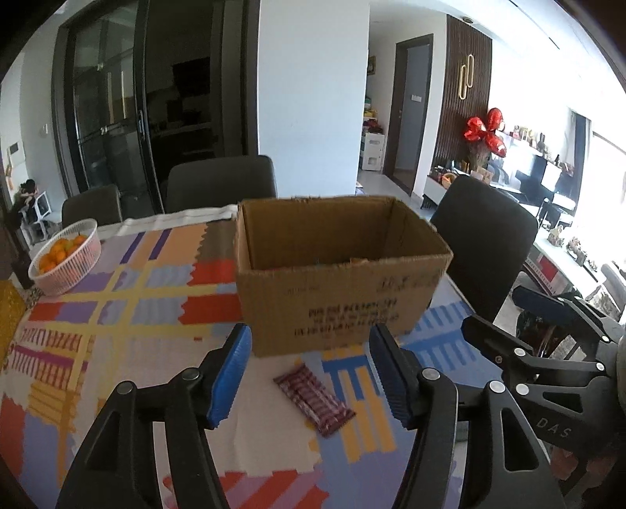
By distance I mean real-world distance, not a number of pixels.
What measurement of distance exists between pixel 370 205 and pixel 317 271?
7.10 inches

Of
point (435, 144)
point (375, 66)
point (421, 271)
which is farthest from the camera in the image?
point (375, 66)

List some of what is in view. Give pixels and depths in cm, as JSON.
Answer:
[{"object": "patterned tablecloth", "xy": [117, 274], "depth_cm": 40.3}, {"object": "maroon snack packet", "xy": [315, 399], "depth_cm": 24.8}, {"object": "open cardboard box", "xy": [336, 281], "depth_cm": 22.3}]

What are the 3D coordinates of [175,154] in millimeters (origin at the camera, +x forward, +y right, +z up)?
(2720, -1888, 1570)

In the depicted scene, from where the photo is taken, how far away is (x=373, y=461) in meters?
0.191

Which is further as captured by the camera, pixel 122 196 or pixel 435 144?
pixel 435 144

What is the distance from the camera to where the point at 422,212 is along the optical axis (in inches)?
94.08

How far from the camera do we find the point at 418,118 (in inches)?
106.80

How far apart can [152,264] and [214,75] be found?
1.384 m

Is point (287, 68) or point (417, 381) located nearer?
point (417, 381)

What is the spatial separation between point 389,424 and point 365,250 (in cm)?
27.0

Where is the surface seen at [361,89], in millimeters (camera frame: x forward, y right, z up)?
(1071, 294, 1001)

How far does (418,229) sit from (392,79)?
355.0 cm

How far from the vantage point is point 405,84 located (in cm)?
249.3

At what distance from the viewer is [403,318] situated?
29.5 centimetres

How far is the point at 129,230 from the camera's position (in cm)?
54.8

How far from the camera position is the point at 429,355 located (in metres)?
0.299

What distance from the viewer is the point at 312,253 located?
377mm
